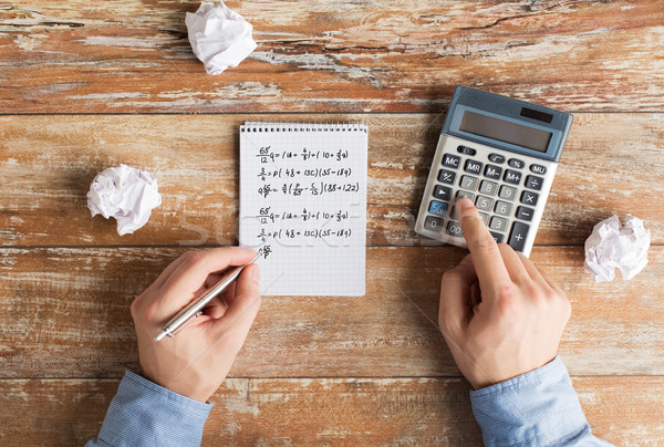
The calculator — depth in inches?
Answer:
approximately 26.9 inches
So how far away from us is the notepad in this picture in inches?
Answer:
approximately 27.9 inches
From this vantage point, how far off is the white crumpled paper located at x=124, y=197 in inches?
Answer:
approximately 26.6 inches
For this image, determine the depth of the pen located at x=200, y=303. Report lengths in inches.
Answer:
approximately 24.8 inches
Distance between the pen located at x=200, y=303 and the calculator located at x=493, y=166 please
Report lengths in inches.
Answer:
approximately 12.6 inches
Need depth of the spot at pixel x=663, y=106 from the camera. Report lengths in inches.
Answer:
approximately 27.7 inches
Let me know the depth of the spot at pixel x=646, y=377. Report lengths in inches.
Answer:
approximately 27.8 inches
